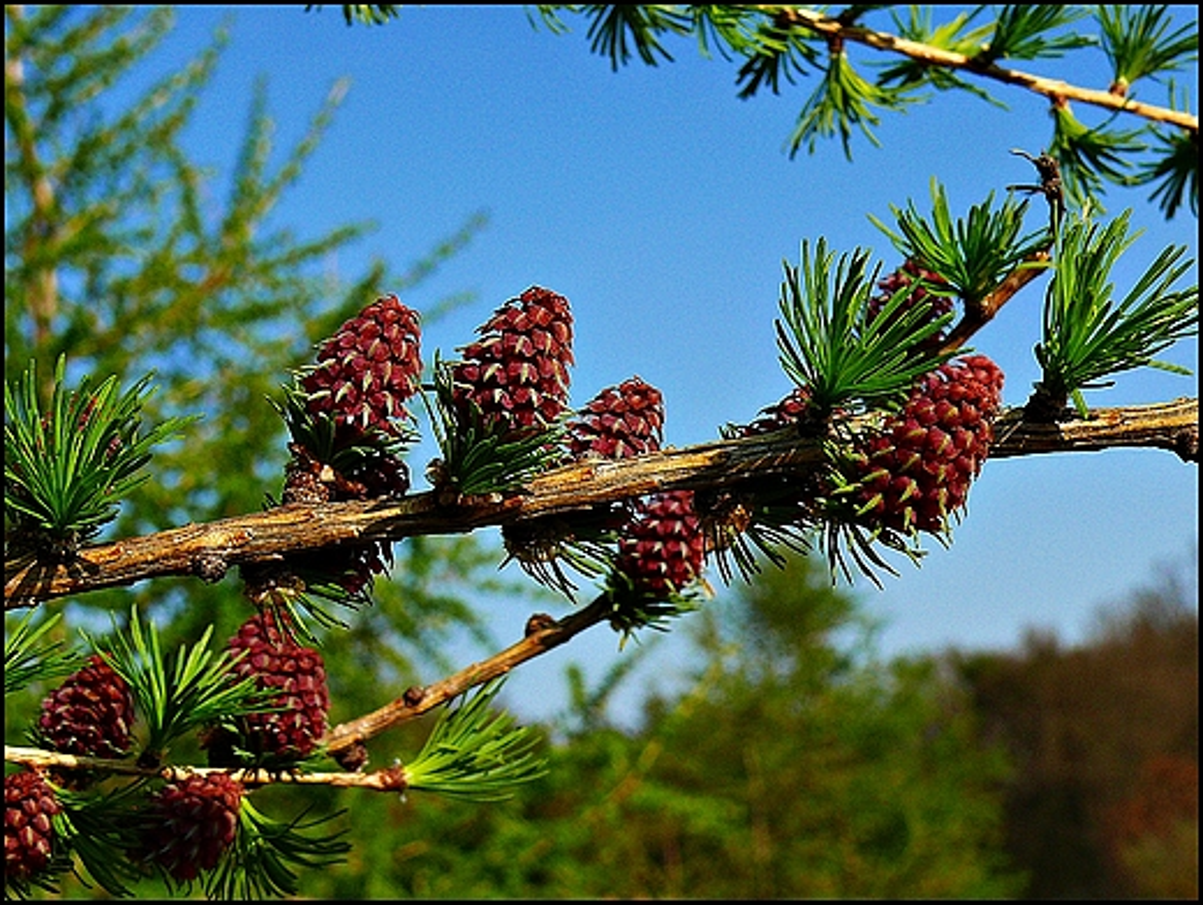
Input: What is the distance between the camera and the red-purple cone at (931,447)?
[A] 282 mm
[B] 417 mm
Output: A
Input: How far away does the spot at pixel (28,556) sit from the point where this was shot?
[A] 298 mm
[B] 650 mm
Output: A
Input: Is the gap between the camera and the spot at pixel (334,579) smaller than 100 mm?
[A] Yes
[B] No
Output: B
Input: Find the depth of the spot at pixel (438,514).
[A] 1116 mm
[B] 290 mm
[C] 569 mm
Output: B
